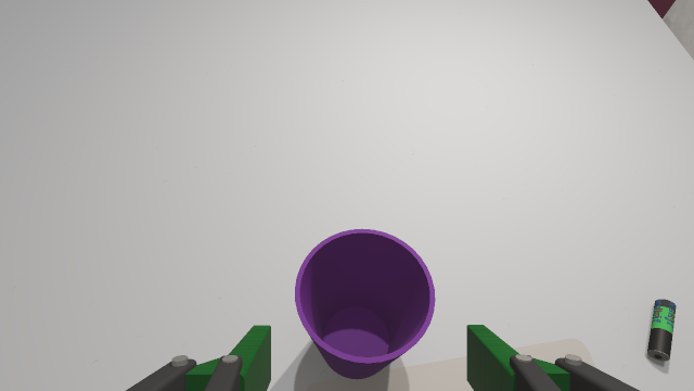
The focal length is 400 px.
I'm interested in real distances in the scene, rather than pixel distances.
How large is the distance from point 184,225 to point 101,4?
0.436 meters

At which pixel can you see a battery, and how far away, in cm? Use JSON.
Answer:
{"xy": [662, 330], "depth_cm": 32.1}

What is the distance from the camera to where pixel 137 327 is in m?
0.323

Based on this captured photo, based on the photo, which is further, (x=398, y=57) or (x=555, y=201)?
(x=398, y=57)

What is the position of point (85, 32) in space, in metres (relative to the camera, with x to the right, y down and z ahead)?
(-0.364, -0.227, 0.555)

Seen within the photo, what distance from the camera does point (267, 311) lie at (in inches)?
13.15

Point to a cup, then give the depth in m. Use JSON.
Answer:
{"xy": [363, 300], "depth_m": 0.325}

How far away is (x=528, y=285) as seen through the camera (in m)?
0.355

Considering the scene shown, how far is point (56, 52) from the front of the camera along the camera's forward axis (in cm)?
52.6

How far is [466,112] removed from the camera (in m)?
0.485

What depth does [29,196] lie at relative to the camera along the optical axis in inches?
15.48

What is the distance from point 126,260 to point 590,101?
55.4 centimetres

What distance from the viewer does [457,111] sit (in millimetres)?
485

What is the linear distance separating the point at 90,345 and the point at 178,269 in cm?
8.4

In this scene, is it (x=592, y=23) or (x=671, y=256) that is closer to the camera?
(x=671, y=256)

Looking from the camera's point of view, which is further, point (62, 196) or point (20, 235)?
point (62, 196)

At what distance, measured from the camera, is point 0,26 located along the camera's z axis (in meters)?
0.556

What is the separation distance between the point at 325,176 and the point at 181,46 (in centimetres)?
30.0

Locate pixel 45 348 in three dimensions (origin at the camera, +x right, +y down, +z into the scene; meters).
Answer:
(-0.235, 0.119, 0.311)
